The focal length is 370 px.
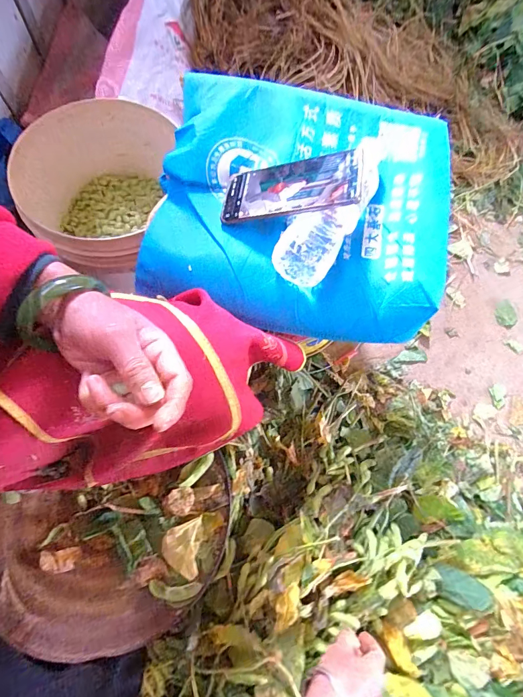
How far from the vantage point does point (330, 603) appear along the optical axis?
48.2cm

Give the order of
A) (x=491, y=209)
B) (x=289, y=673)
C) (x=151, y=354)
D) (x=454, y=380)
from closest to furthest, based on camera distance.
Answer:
(x=151, y=354) < (x=289, y=673) < (x=454, y=380) < (x=491, y=209)

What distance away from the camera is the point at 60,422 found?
314 millimetres

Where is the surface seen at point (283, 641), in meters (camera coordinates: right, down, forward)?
(0.027, 0.358, 0.457)

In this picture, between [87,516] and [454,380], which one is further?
[454,380]

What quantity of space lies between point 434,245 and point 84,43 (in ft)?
3.522

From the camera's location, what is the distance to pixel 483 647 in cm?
48.3

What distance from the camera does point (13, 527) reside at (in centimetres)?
38.8

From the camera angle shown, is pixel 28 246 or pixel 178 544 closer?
pixel 28 246

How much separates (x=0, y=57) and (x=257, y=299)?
3.277 ft

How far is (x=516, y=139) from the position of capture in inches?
37.97

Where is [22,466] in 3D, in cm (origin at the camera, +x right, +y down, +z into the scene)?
(-21.9, 10.8, 34.3)

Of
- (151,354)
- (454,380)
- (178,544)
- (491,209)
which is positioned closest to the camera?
(151,354)

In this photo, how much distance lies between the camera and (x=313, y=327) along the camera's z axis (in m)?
0.443

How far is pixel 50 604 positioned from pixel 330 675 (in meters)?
0.280

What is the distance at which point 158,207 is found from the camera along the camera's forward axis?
461 millimetres

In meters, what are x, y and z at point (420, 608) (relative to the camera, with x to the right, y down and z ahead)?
(0.217, 0.354, 0.509)

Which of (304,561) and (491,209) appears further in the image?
(491,209)

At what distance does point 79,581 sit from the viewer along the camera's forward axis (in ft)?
1.265

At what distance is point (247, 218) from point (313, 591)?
466 millimetres

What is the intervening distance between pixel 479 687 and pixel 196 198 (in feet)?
2.237

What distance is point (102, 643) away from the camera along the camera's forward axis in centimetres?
37.0

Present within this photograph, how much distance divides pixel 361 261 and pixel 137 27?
79.5cm
